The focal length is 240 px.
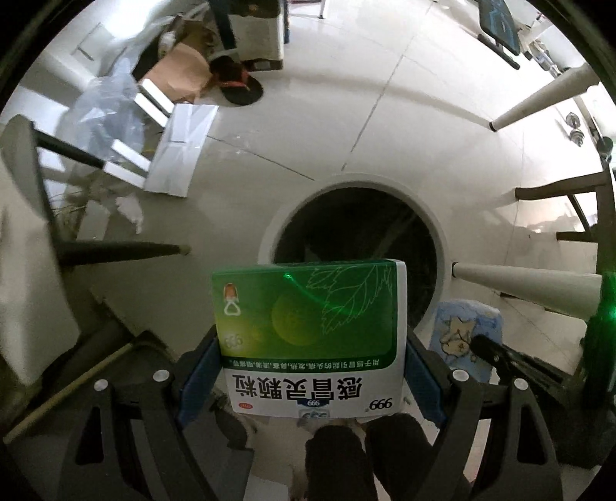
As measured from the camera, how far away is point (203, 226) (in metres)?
0.519

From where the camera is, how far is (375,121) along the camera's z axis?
528mm

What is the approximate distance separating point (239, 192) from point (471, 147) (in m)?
0.696

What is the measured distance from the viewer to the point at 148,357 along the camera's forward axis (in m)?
0.456

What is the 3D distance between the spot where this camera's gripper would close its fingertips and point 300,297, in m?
0.044

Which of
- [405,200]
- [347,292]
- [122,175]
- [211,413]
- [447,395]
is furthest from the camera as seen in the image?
[211,413]

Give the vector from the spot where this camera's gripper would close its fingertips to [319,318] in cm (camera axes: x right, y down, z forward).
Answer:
(0.4, -1.3, -3.9)

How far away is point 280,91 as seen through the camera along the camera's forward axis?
0.510m

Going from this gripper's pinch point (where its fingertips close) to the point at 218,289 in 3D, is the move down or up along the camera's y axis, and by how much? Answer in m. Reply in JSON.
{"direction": "up", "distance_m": 0.023}

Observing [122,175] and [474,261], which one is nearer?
[122,175]

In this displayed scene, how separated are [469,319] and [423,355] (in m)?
0.153

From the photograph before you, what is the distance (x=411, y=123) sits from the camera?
53.3 centimetres

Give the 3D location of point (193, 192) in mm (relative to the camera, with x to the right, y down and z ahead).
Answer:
(-289, -171, 513)

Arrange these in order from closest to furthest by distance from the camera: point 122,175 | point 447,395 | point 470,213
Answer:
point 447,395 < point 122,175 < point 470,213

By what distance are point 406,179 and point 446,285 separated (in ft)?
1.184

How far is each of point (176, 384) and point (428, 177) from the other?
0.657 m

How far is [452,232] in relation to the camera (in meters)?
0.557

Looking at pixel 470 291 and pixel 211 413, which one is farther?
pixel 470 291

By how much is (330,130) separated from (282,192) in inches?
8.02

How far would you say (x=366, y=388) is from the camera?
0.294ft

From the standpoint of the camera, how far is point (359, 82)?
0.519m

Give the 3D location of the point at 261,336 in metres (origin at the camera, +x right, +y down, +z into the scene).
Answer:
(-0.020, 0.031, 0.092)

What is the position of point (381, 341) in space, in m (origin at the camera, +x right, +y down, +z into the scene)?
(0.029, 0.032, 0.089)

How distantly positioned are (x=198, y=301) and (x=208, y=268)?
0.086 m

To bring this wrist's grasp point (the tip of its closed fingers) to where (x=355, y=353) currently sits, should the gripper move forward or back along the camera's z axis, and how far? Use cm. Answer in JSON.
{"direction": "back", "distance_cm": 4.1}

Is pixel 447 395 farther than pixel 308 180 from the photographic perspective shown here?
No

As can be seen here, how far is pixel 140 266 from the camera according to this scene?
51.3 cm
